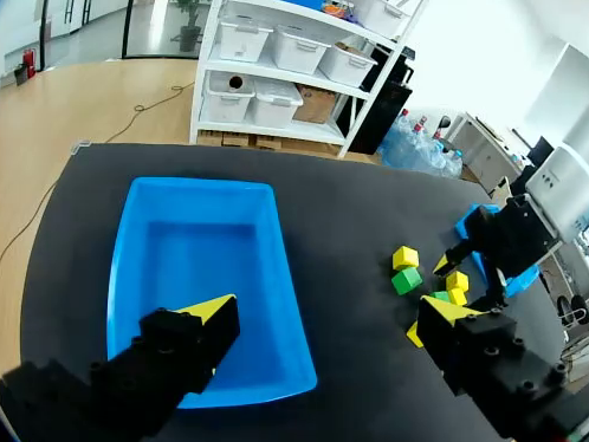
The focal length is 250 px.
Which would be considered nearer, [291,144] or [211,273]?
[211,273]

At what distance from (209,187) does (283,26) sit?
1557 mm

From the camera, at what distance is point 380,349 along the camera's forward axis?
0.28 m

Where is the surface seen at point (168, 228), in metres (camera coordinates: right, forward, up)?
(-0.164, 0.294, -0.011)

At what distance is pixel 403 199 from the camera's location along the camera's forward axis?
501 mm

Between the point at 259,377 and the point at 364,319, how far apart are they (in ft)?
0.51

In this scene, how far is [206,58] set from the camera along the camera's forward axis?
1.09m

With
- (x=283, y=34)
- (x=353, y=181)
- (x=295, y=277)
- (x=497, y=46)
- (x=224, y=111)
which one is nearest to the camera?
(x=295, y=277)

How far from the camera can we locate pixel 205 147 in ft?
1.35

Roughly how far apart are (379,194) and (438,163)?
57.71 inches

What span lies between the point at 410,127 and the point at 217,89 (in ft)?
4.99

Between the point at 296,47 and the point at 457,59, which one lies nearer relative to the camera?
the point at 296,47

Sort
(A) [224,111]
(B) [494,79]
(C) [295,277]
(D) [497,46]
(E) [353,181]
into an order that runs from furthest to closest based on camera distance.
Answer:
(B) [494,79] > (D) [497,46] > (A) [224,111] > (E) [353,181] > (C) [295,277]

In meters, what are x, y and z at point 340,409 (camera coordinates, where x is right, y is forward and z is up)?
(0.042, 0.216, -0.211)

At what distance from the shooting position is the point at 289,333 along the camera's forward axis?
8.36 inches

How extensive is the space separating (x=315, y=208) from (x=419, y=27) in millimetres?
2213

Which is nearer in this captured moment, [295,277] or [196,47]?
[295,277]

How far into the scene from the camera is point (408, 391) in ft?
0.79

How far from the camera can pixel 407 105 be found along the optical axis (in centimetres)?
214.3

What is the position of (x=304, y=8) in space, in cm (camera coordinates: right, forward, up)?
(0.8, 95.9, 111.1)

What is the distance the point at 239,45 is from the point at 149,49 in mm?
2100

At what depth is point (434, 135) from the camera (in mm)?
1777

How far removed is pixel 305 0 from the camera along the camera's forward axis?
95.0 centimetres
